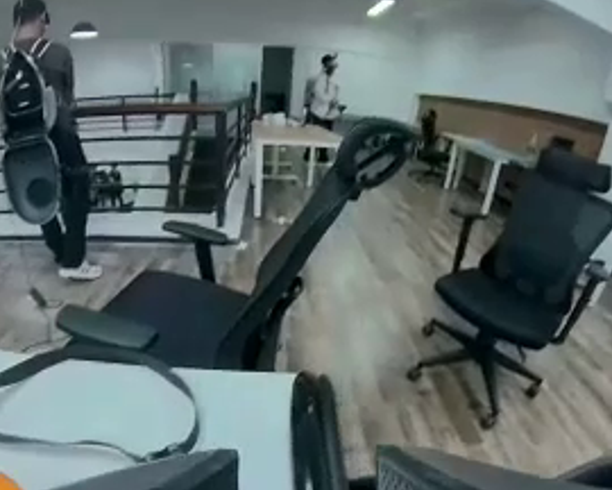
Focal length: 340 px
Q: what depth is the person at (60, 80) at
(Unit: m) Format: JSON
A: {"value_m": 1.58}
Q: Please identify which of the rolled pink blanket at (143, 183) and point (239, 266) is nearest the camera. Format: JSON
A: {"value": null}
Q: How far from the camera would you say point (293, 60) is in m? Format: JSON
A: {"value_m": 5.77}
